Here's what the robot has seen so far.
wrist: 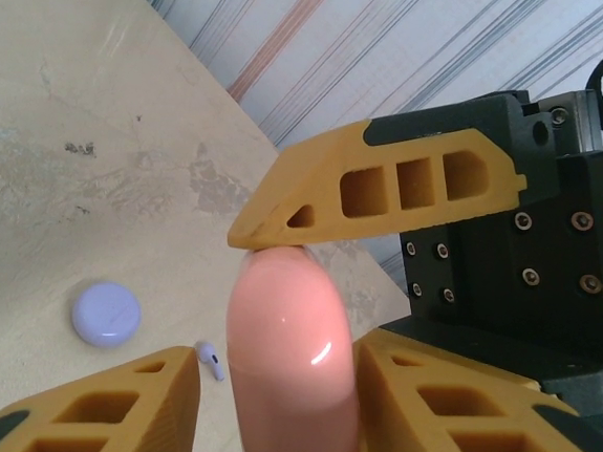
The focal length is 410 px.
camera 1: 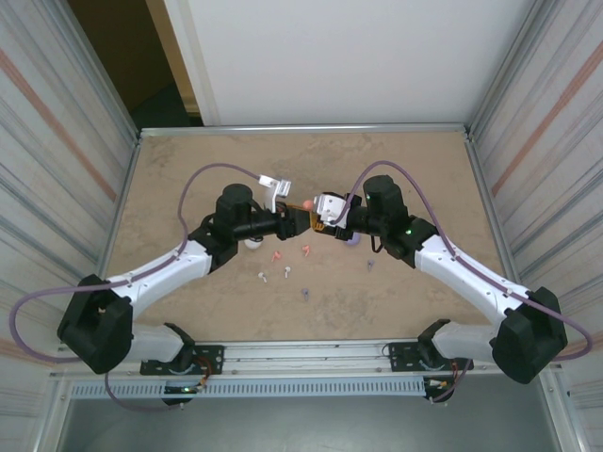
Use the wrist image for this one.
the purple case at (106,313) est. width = 5 cm.
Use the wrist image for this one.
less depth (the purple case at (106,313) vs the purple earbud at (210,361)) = The purple case.
